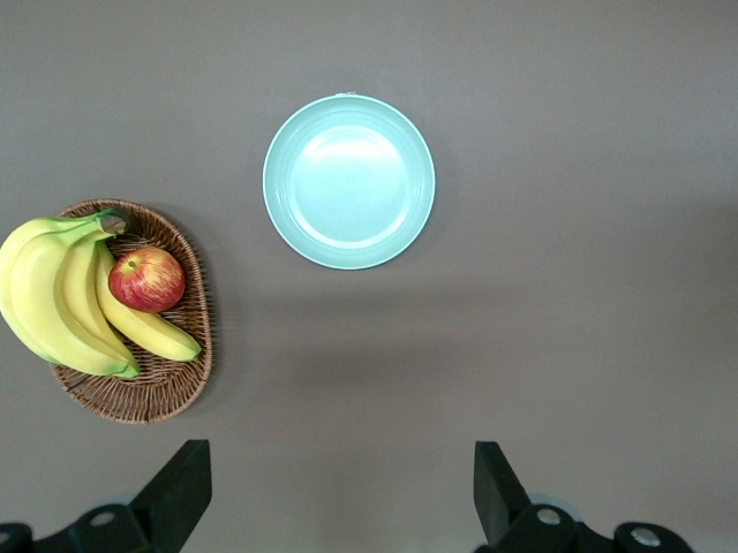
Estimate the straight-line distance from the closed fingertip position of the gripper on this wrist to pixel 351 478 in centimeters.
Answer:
48.9

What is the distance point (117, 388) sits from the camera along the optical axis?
1.864 feet

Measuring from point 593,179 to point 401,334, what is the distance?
0.983ft

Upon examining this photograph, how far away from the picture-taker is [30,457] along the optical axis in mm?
600

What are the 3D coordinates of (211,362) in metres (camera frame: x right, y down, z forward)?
(-0.197, 0.099, 0.546)

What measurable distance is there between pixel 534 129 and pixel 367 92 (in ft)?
0.659

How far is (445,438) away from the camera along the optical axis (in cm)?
59.6

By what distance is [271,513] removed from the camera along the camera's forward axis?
2.026ft

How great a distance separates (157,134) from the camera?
1.713ft

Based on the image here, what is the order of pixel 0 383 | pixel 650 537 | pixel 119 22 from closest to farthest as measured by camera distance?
pixel 650 537
pixel 119 22
pixel 0 383

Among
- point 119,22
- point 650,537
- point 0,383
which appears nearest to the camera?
point 650,537

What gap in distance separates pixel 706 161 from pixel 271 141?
51.9cm

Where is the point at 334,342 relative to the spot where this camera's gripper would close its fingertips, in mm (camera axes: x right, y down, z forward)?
(-38, 16, 407)

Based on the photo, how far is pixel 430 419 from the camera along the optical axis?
591 mm

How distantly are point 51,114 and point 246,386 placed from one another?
0.399 m

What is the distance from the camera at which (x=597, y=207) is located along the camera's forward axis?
1.773 feet

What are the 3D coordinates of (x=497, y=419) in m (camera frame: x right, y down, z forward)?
(0.166, 0.184, 0.591)

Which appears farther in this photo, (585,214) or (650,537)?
(585,214)

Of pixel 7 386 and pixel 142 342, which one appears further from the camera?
pixel 7 386

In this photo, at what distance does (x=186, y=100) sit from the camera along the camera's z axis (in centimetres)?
51.6

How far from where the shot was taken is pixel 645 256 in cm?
55.2

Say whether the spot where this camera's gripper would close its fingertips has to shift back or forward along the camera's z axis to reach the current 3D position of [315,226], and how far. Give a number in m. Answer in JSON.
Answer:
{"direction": "forward", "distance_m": 0.372}

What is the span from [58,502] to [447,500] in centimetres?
53.9

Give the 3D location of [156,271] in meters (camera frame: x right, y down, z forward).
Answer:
(-0.236, -0.011, 0.485)

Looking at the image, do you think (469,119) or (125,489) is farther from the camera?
(125,489)

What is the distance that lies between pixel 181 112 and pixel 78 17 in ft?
0.484

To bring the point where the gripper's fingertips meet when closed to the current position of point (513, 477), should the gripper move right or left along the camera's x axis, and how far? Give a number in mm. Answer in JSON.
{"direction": "right", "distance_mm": 50}
